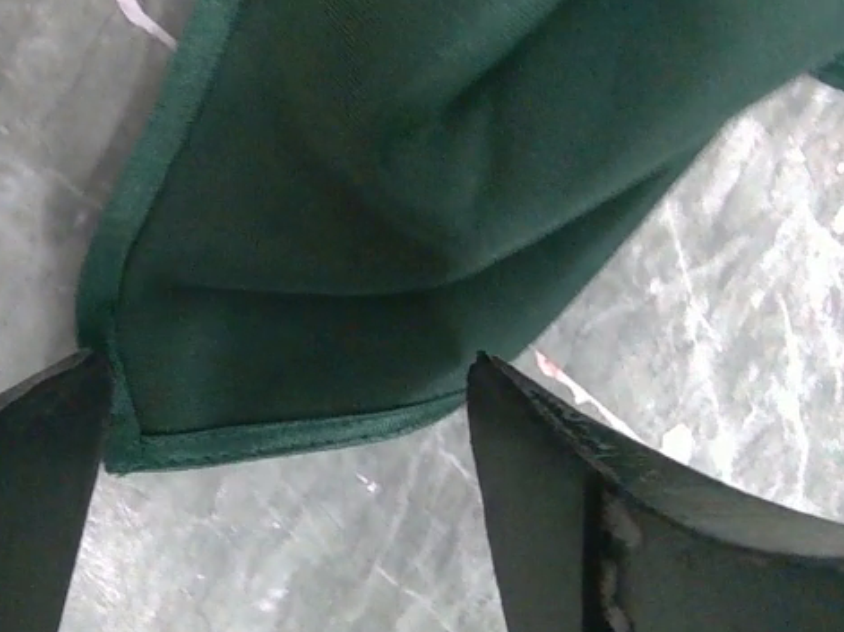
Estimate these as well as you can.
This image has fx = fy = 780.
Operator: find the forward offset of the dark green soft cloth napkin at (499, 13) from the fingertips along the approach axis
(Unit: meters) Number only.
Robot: 0.032
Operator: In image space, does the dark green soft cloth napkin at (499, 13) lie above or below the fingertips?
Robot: above
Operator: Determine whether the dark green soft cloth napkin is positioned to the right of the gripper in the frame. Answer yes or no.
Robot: yes
